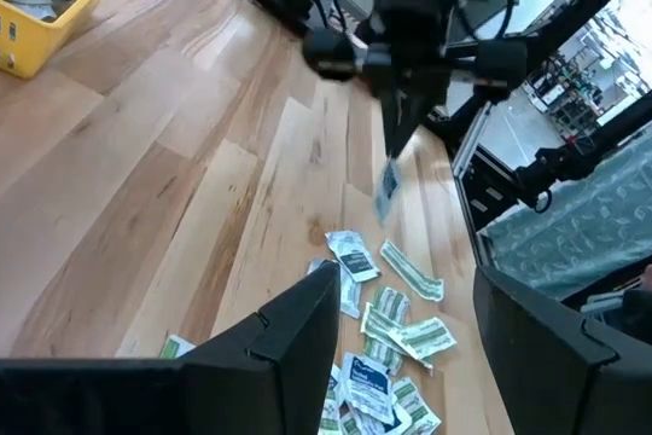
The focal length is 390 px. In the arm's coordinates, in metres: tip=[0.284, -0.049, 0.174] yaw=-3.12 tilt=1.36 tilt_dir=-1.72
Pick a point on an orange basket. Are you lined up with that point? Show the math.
Orange basket: pixel (24, 40)
Spot straight below the gripper: below the picture
Offset right in the picture ≈ -0.196 m
Offset up in the picture ≈ 0.178 m
Picture right, in the arm's axes = (cos(yaw), sin(yaw)) = (cos(-3.12), sin(-3.12)) = (-1.000, -0.022)
Picture up, in the arm's axes = (-sin(yaw), cos(yaw)) = (0.022, -1.000)
Move = offset right × picture right + offset up × picture up = -0.196 × (-1.000, -0.022) + 0.178 × (0.022, -1.000) = (0.200, -0.174) m
Goal = tip + move = (0.284, -0.049) + (0.200, -0.174) = (0.484, -0.223) m
Distance to move = √(0.200² + (-0.174)²) = 0.265 m
Lined up (within 0.02 m)? 0.265 ≥ 0.02, so no
